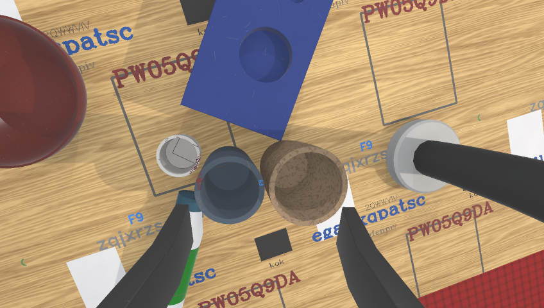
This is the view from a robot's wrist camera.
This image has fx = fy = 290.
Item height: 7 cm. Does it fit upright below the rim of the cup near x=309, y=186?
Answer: Yes.
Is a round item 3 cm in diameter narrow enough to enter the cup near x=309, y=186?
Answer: Yes.
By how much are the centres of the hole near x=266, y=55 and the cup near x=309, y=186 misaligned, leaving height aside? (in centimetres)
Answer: 12
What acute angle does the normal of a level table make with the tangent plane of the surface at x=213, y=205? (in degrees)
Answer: 1
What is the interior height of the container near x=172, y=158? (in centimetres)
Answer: 3
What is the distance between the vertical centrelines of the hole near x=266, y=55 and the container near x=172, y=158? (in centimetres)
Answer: 13
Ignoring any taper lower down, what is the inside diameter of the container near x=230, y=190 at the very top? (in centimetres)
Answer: 5
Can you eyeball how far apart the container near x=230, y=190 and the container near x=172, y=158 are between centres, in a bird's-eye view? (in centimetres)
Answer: 5
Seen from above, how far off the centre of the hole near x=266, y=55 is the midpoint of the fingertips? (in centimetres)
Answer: 10
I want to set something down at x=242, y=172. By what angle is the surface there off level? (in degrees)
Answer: 0
